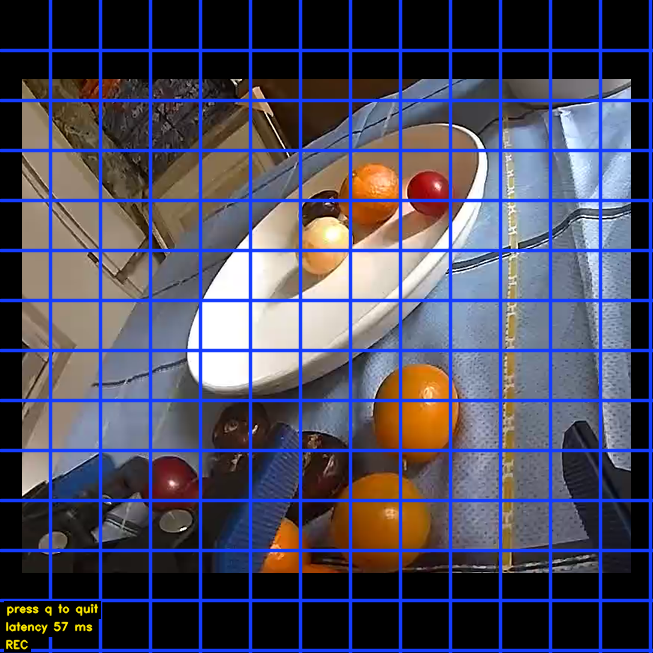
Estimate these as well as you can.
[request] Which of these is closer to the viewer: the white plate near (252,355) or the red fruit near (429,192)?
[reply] The red fruit.
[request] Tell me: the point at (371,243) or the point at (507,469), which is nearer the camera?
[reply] The point at (507,469).
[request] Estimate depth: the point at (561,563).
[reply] 4.8 inches.
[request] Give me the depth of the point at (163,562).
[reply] 2.8 inches.
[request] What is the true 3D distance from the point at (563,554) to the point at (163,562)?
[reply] 4.8 inches.
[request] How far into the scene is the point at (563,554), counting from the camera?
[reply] 4.9 inches.
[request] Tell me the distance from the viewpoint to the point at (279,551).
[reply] 7.0 inches.
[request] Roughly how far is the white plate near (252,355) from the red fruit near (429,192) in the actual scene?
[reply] 6.5 inches.
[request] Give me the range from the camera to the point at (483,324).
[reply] 8.5 inches.
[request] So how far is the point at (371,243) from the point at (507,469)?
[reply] 8.0 inches.
